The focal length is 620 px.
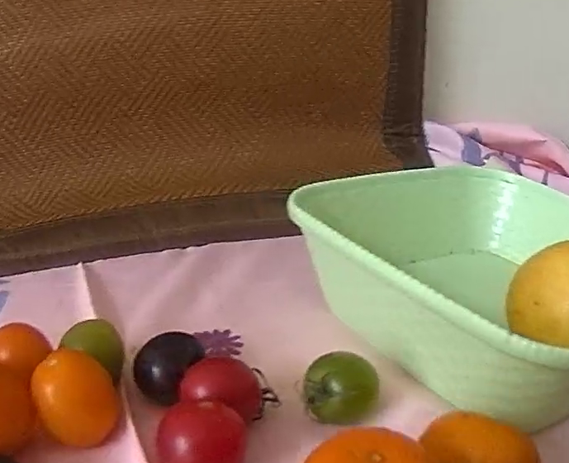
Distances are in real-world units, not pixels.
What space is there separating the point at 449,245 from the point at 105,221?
0.701 ft

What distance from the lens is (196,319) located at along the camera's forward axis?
0.291 m

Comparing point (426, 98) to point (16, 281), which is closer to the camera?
point (16, 281)

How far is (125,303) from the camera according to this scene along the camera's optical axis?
30.2 centimetres

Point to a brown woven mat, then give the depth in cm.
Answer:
(165, 26), 39.9 cm

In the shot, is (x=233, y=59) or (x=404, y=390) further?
(x=233, y=59)

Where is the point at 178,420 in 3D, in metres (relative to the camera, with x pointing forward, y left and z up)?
(0.186, 0.034, -0.058)

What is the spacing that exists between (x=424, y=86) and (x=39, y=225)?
1.097 feet

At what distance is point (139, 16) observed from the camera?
391 mm

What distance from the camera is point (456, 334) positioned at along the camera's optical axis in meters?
0.211

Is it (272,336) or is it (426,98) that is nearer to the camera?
(272,336)

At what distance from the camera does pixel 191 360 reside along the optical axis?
0.230 meters

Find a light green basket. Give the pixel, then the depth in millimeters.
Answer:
[446, 348], 221 millimeters

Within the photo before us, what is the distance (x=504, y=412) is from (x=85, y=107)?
1.076ft

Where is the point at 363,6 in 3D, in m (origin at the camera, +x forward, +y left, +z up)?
(0.440, -0.054, 0.171)

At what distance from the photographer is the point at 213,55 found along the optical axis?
1.372ft

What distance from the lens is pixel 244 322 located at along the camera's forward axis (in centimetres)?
29.0

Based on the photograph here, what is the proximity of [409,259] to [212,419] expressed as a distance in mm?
195

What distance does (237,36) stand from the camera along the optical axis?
41.9 cm
